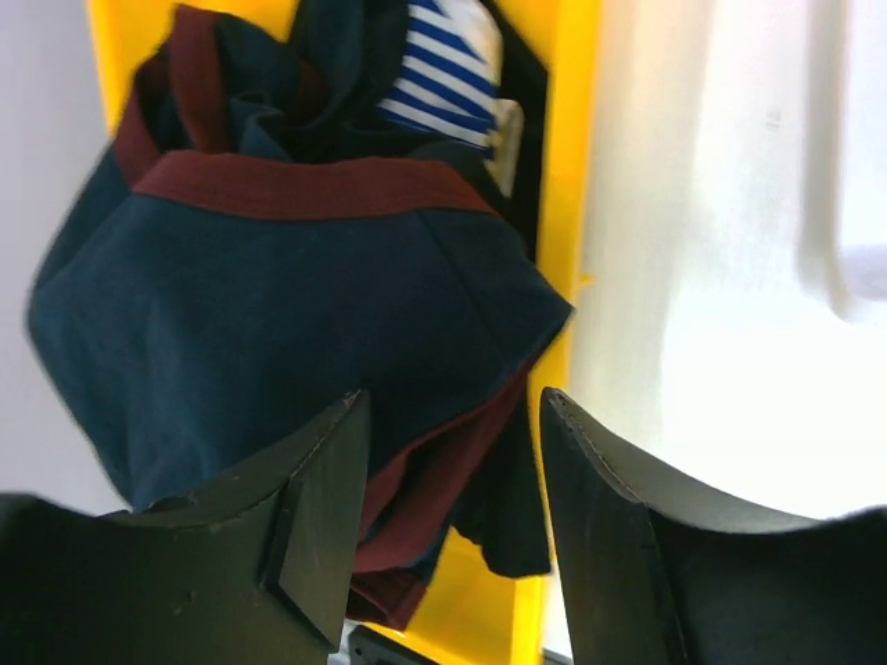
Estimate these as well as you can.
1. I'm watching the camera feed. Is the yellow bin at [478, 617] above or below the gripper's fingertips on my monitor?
below
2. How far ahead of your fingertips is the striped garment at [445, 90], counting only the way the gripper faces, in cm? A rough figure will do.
approximately 14cm
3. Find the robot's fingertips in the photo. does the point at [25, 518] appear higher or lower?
lower
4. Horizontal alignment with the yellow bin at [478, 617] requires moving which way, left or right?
right
